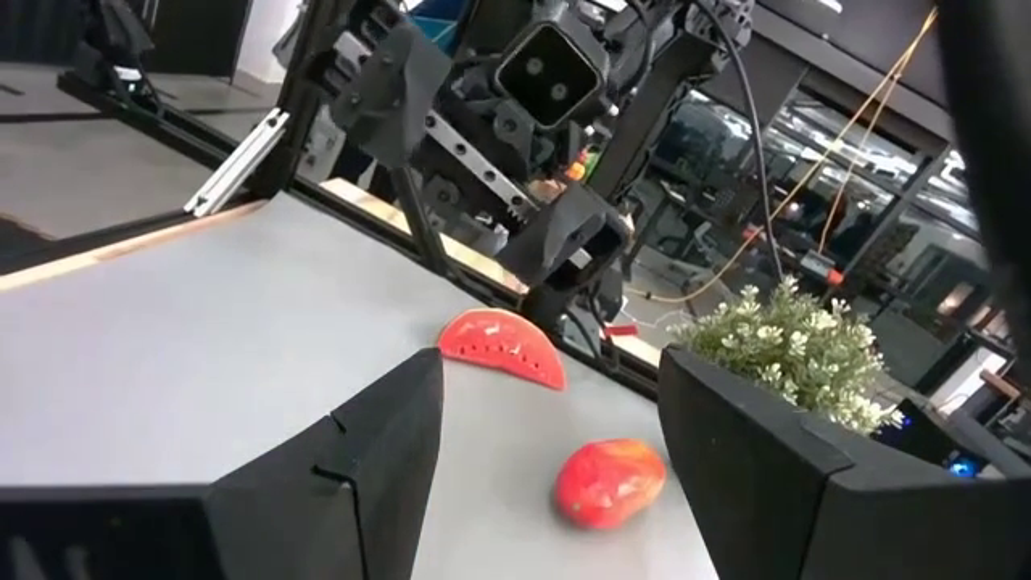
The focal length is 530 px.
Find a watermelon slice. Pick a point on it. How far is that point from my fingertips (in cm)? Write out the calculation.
Where the fingertips would meet: pixel (563, 374), depth ≈ 10.9 cm
Watermelon slice: pixel (492, 339), depth ≈ 53.2 cm
Ahead = object depth - fingertip depth = 53.2 - 10.9 = 42.3 cm
Right of the fingertips ≈ -3.1 cm
Down from the fingertips ≈ 3.6 cm
Straight-line distance = sqrt(ahead^2 + right^2 + down^2) = sqrt(42.3^2 + (-3.1)^2 + 3.6^2) = 42.6 cm
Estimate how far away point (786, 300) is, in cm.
46.0
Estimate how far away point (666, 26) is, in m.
0.430
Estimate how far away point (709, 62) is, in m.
0.491
